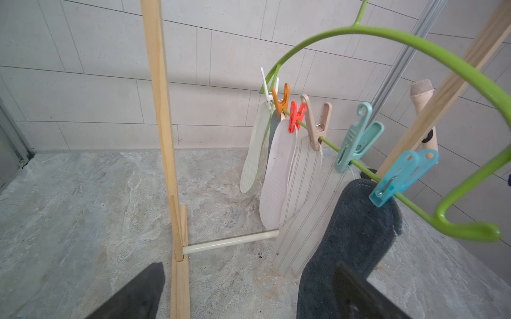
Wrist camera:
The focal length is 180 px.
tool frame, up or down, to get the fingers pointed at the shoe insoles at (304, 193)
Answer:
down
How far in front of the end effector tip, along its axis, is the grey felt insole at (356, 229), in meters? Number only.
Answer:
0.078
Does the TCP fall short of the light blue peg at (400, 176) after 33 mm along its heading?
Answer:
yes
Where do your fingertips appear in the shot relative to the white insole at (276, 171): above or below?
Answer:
below
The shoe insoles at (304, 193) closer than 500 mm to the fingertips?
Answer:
yes
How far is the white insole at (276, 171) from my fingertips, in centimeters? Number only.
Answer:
25.2
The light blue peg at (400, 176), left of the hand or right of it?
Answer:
right
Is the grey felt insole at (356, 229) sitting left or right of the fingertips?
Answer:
right
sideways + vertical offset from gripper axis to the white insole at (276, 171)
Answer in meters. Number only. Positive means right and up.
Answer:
[0.054, -0.071]
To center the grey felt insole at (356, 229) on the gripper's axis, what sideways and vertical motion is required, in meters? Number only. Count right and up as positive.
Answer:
[0.115, -0.052]
